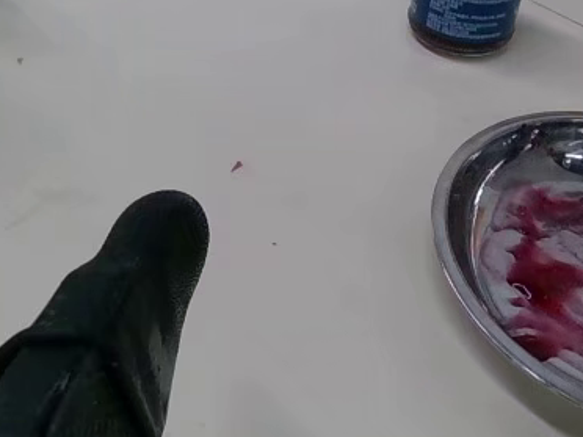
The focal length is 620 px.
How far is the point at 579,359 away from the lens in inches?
7.64

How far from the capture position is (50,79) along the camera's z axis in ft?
0.983

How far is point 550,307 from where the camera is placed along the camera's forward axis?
20.9 cm

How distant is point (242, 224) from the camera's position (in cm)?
24.1

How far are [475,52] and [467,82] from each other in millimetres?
22

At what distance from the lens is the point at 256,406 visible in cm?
19.2

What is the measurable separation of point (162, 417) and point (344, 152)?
198 mm

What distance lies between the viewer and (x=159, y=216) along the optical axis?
9.1 centimetres

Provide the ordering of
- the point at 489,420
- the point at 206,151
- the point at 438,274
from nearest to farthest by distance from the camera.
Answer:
the point at 489,420, the point at 438,274, the point at 206,151

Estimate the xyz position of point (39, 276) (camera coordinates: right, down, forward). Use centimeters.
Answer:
(-8.7, 2.0, 22.4)

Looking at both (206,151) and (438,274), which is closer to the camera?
(438,274)

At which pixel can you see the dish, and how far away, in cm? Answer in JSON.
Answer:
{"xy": [544, 140], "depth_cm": 25.2}

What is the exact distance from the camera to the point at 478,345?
20.5 centimetres

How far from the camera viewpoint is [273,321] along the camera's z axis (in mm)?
213

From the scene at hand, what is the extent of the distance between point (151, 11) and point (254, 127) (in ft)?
0.377

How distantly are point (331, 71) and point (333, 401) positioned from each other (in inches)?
6.92

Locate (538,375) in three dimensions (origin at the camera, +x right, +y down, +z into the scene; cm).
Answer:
(7.4, 4.7, 18.1)

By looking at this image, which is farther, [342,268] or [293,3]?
[293,3]
